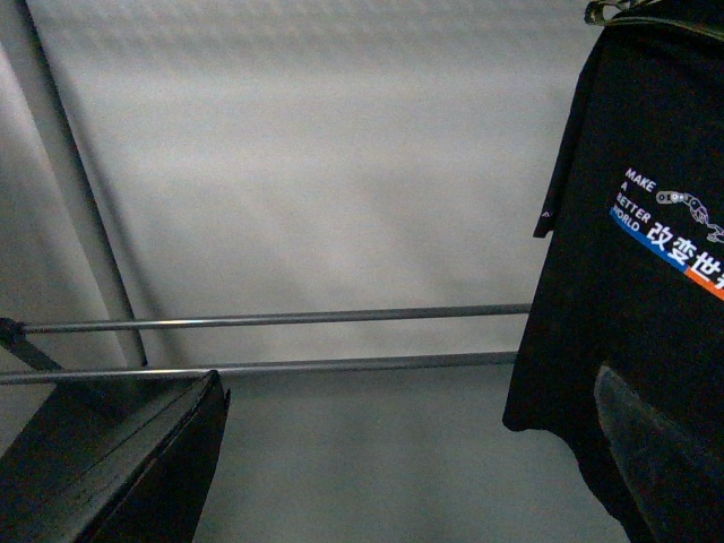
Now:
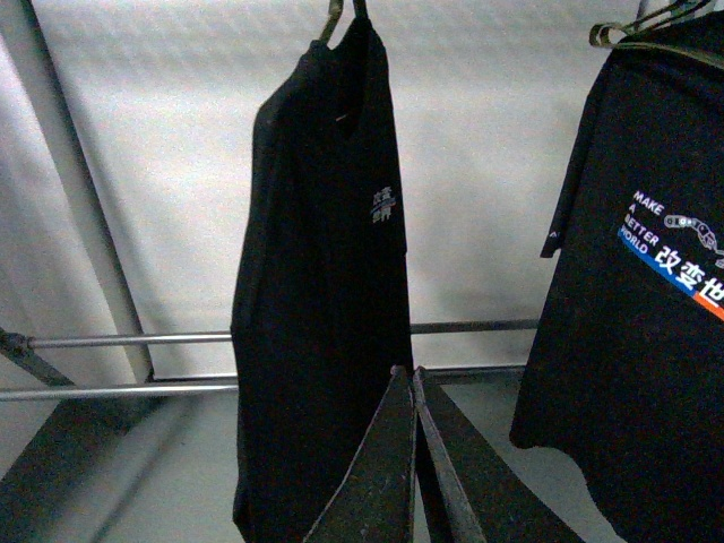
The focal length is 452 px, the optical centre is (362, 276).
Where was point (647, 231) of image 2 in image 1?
[639, 208]
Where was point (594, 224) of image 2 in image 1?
[587, 204]
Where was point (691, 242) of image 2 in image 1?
[683, 217]
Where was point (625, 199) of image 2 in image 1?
[616, 178]
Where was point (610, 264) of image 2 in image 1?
[603, 243]
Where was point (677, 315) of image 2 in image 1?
[669, 291]
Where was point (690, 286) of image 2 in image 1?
[682, 262]
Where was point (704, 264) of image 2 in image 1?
[695, 238]
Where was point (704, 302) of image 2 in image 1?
[695, 277]
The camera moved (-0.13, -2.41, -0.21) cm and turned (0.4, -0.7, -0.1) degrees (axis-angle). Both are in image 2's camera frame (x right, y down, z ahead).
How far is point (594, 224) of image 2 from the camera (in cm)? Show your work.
Match in image 1: (587, 204)
Lens distortion: small
With the camera's turn undone = (587, 204) rotated by (-0.4, 0.7, 0.1) degrees = (594, 207)
Parallax in y = 207 - 224 = -17 px
Pixels from centre = 207 - 276 = -69 px
Depth = (focal length · move down - pixels from centre · move ahead) / parallax = (452 · (-2.41) - (-69) · (-0.21)) / (-17) = (-1089.32 - 14.49) / (-17) = -1103.81 / (-17) = 64.9 cm
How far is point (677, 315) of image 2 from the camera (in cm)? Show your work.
Match in image 1: (669, 291)
Lens distortion: small
With the camera's turn undone = (669, 291) rotated by (-0.4, 0.7, 0.1) degrees = (677, 295)
Parallax in y = 295 - 315 = -20 px
Pixels from centre = 295 - 276 = 19 px
Depth = (focal length · move down - pixels from centre · move ahead) / parallax = (452 · (-2.41) - 19 · (-0.21)) / (-20) = (-1089.32 - (-3.99)) / (-20) = -1085.33 / (-20) = 54.3 cm
